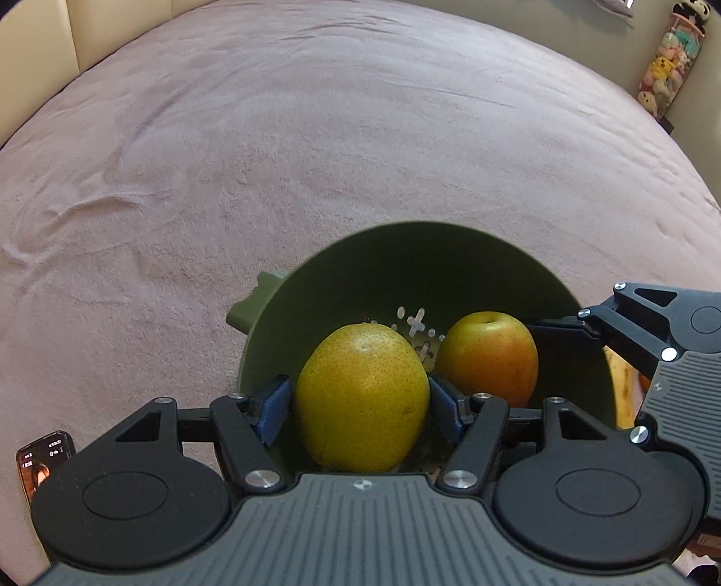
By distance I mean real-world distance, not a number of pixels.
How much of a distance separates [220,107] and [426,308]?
15.66 inches

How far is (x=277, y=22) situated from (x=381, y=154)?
0.699m

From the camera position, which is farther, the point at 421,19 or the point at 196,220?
the point at 421,19

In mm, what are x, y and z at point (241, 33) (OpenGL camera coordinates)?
(-293, 651, -585)

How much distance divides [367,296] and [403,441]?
0.296 feet

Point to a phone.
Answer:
(43, 459)

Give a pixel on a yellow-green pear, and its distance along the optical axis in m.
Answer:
[362,398], 0.119 m

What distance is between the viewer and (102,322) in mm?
212

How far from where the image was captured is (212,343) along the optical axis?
0.218 metres

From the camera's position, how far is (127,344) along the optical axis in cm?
20.7

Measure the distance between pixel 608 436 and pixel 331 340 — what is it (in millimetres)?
107

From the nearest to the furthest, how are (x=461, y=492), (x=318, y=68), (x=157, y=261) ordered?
1. (x=461, y=492)
2. (x=157, y=261)
3. (x=318, y=68)

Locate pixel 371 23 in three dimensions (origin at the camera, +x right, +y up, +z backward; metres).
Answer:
(0.024, 0.756, -0.683)

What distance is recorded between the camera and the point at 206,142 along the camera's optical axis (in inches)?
13.13

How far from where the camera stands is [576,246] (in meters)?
0.318

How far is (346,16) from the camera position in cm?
70.7

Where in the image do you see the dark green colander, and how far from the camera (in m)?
(450, 252), 0.192 m

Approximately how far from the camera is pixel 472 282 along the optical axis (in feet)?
0.641

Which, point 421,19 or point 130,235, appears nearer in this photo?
point 130,235

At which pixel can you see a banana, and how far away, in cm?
(623, 392), 20.3 cm

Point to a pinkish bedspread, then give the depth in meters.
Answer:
(315, 135), 0.355 meters

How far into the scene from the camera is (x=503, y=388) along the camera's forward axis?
0.143 metres
